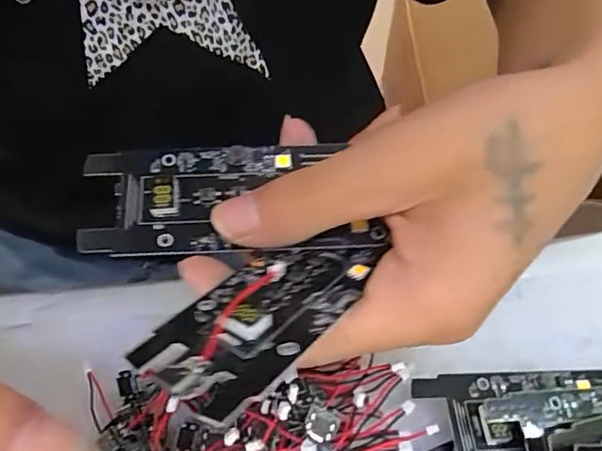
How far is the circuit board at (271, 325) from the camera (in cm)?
15.5
